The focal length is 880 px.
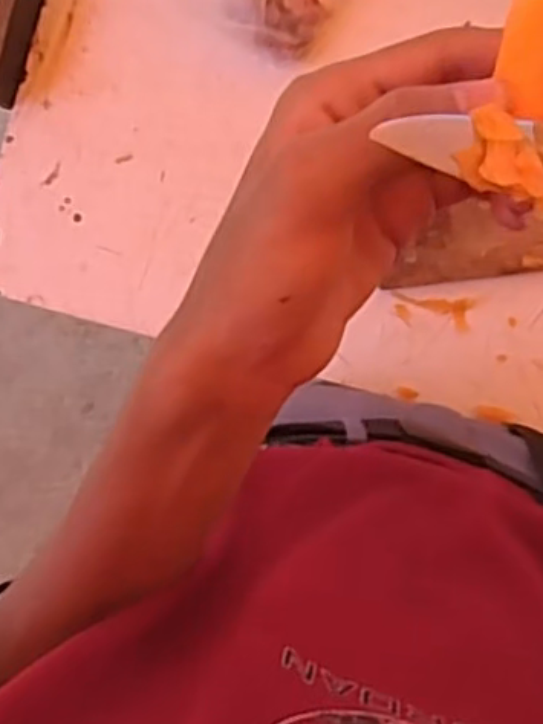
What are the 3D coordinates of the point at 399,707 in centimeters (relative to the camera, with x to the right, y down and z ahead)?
(4.4, 11.6, 30.0)

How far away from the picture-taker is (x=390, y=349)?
0.696 metres

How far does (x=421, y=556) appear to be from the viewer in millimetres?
388

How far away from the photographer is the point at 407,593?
372 millimetres

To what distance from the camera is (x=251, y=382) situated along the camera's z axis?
277 mm

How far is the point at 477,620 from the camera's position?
0.368 m

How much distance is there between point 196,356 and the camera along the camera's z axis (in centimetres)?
26.5

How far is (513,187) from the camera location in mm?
217

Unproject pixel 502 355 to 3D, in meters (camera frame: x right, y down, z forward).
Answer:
(0.183, -0.006, 0.689)

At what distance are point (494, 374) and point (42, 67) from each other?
0.451m

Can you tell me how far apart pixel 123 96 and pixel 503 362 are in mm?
377

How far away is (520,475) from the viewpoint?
19.48 inches

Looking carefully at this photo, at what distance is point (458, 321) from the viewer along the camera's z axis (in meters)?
0.687

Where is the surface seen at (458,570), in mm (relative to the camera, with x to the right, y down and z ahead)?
(82, 91, 386)
